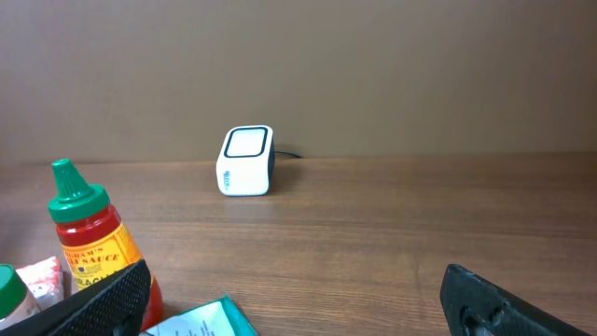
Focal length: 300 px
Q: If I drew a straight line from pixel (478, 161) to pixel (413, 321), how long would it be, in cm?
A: about 38.6 centimetres
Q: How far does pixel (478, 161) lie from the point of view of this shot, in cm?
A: about 55.3 centimetres
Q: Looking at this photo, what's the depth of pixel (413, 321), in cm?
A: about 28.1 centimetres
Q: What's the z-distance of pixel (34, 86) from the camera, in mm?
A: about 667 millimetres
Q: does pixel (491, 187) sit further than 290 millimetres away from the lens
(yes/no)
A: yes
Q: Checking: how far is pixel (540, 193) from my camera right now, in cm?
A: about 44.7 centimetres
